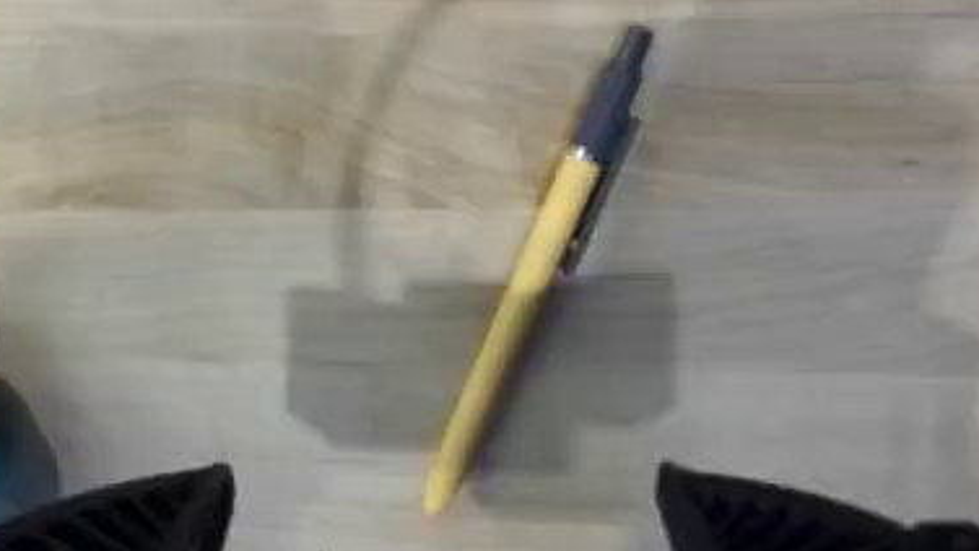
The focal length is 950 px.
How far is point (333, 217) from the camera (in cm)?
27.1
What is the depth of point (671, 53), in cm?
24.3
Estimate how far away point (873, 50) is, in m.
0.236
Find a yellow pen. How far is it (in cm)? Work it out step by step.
Position in the image: (603, 136)
Opposite edges: (435, 514), (648, 28)
Size in the image = √((648 - 435)² + (514 - 28)²) = 531 px
Real size ≈ 14.6 cm
Depth = focal length · real size / size in the image = 950 · 14.6 / 531 = 26.1 cm
